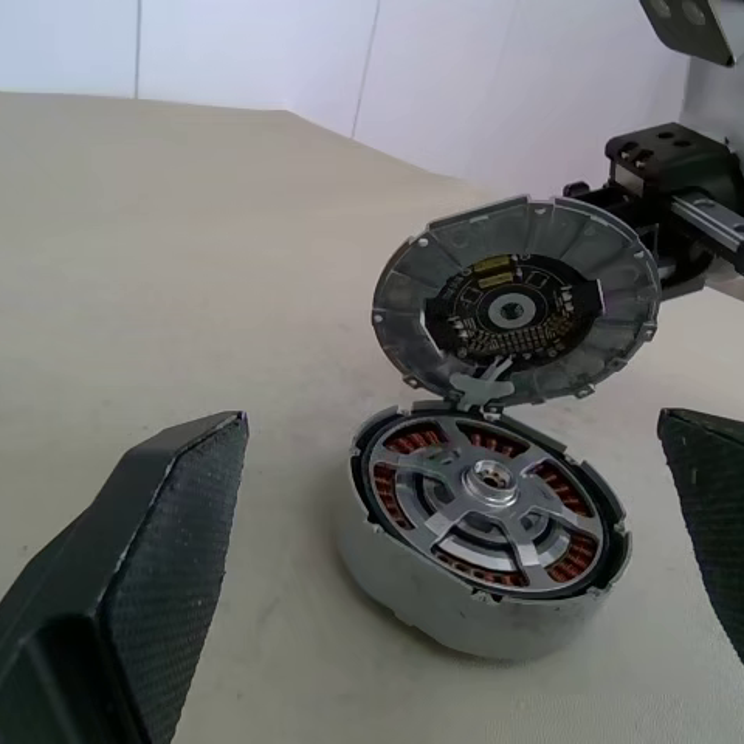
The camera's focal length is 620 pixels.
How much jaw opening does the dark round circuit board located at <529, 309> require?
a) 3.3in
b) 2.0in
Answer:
b)
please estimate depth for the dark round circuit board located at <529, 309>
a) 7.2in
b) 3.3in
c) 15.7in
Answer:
a)
